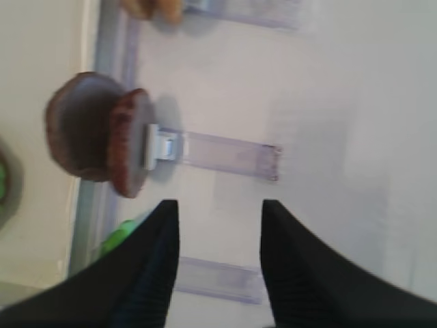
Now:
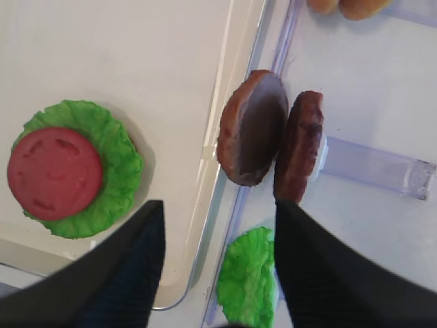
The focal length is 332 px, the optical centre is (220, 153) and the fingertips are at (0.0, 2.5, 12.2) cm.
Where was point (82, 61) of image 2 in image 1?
out of view
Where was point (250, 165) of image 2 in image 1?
[93, 160]
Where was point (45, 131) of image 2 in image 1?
out of view
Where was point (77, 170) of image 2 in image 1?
out of view
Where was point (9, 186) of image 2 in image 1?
out of view
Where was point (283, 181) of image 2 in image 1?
[108, 170]
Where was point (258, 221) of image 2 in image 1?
[131, 218]
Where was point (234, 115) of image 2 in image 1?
[50, 113]
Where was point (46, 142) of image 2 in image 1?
out of view
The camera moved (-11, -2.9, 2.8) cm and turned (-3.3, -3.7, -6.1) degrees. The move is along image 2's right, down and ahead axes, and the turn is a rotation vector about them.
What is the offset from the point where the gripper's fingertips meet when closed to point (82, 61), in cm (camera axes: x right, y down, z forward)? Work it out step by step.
Same point in image 1: out of view, so can't triangulate
Estimated depth: about 30.9 cm
Right of the camera: about -12.7 cm
Down from the camera: about -8.4 cm
From the fingertips = (right, down, depth) - fingertips = (-12.7, -8.4, 30.9) - (0.0, 2.5, 12.2) = (-12.7, -10.9, 18.7) cm
If I closed now, would that point be between the fingertips? no
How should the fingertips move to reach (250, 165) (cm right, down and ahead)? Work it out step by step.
Same point in image 1: (93, 160)
Lens distortion: small
With the camera's turn undone = (93, 160) rotated by (3.3, 3.7, 6.1) degrees = (118, 129)
Parallax in x = 118 - 250 = -132 px
Pixels from centre = 118 - 220 = -102 px
Depth = (focal length * move right - pixels from centre * move ahead) / parallax = (332 * (-11) - (-102) * 2.8) / (-132) = (-3652 - (-285.6)) / (-132) = -3366.4 / (-132) = 25.5 cm
Right of the camera = (x - centre x) * depth / focal length = (250 - 220) * 25.5 / 332 = 2.3 cm
Down from the camera = (y - centre y) * depth / focal length = (165 - 153) * 25.5 / 332 = 0.9 cm
From the fingertips = (right, down, depth) - fingertips = (2.3, 0.9, 25.5) - (0.0, 2.5, 12.2) = (2.3, -1.6, 13.3) cm
If I closed now, would that point be between the fingertips? no
